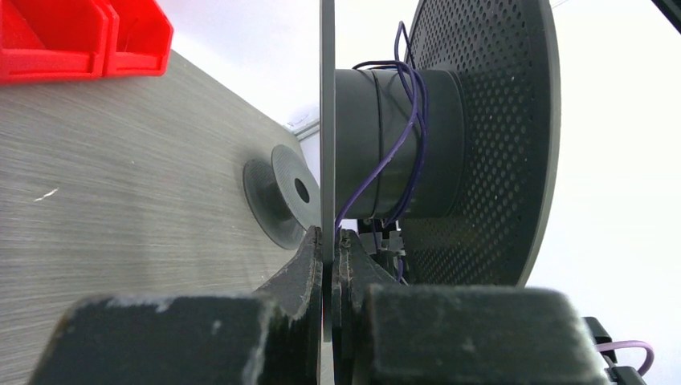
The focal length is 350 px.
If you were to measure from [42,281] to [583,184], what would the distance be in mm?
929

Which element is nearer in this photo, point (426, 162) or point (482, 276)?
point (482, 276)

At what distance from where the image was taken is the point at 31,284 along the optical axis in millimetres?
262

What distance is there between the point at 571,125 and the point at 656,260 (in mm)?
328

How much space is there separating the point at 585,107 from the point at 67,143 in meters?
0.958

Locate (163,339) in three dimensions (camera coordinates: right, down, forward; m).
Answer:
(-0.016, 0.013, 0.031)

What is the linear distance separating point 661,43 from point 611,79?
0.119 m

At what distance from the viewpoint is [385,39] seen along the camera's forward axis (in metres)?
0.830

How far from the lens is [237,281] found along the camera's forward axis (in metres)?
0.486

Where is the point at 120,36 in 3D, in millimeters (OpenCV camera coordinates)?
(-296, -212, 463)

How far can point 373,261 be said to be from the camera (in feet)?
0.336

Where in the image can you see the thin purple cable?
(404, 136)

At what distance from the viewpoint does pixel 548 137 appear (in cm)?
11.4

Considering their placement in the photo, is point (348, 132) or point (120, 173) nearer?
point (348, 132)

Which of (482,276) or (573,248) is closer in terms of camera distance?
(482,276)

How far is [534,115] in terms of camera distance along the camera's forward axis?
0.119 meters

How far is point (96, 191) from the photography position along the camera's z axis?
34.7 centimetres

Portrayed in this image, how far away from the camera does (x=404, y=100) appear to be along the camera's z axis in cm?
17.4
